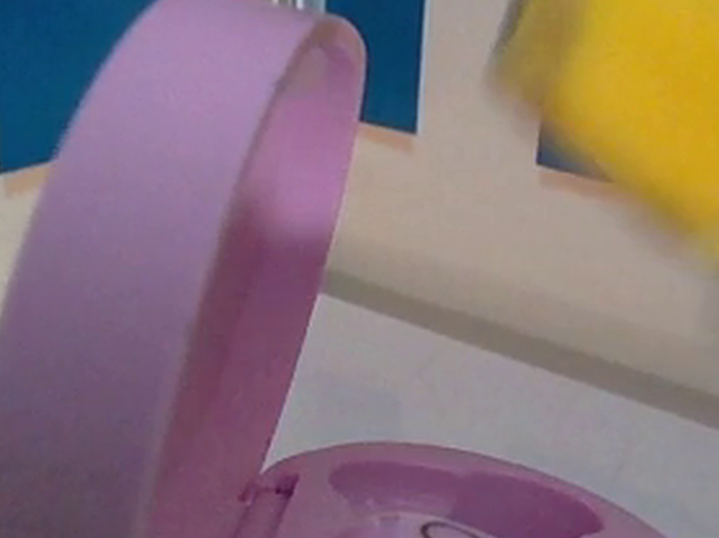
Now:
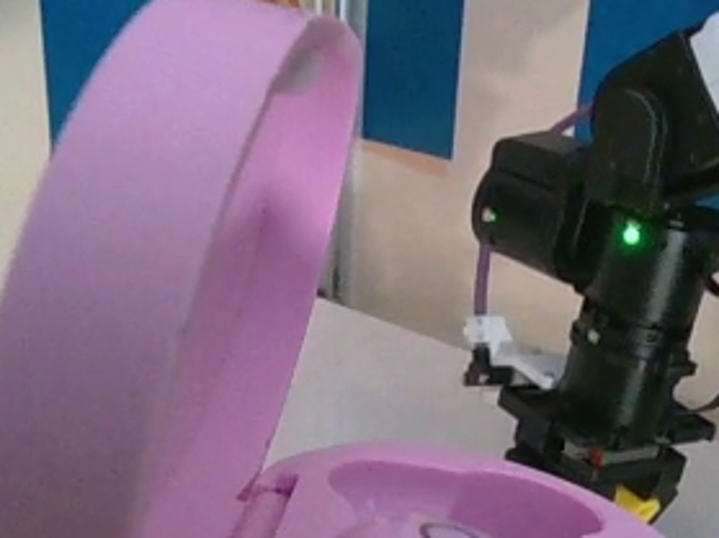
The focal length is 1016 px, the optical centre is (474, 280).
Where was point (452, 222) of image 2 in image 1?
[420, 200]
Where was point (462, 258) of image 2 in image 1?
[431, 238]
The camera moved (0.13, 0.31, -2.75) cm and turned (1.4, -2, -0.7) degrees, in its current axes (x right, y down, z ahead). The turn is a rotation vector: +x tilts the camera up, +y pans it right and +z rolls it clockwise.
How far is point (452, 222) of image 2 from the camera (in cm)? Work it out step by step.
Match in image 1: (420, 200)
Lens distortion: small
Corrected for the turn = (420, 200) rotated by (-1.4, 2, 0.7) degrees = (456, 225)
Parallax in x = 456 - 452 = 4 px, too small to triangulate
Depth by eye ≈ 88.9 cm
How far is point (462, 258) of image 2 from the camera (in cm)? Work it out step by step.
Match in image 1: (431, 238)
Lens distortion: small
Corrected for the turn = (431, 238) rotated by (-1.4, 2, 0.7) degrees = (467, 263)
Parallax in x = 467 - 462 = 5 px, too small to triangulate
Depth by eye ≈ 89.3 cm
